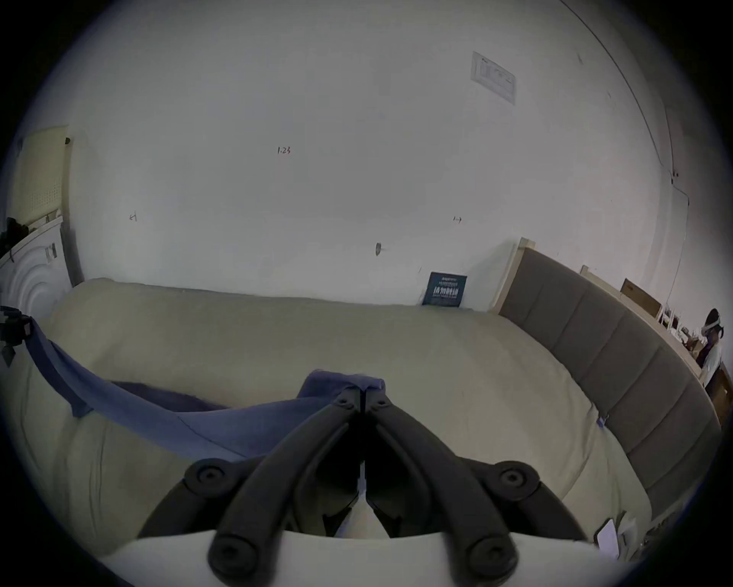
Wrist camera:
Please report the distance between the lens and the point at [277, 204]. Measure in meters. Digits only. 0.591
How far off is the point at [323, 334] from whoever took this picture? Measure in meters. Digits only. 0.554
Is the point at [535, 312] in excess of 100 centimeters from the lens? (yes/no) No.
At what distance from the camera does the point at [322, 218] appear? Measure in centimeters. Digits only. 63.8
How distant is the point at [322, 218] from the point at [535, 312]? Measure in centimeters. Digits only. 81.4
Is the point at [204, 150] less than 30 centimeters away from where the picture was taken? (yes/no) No.
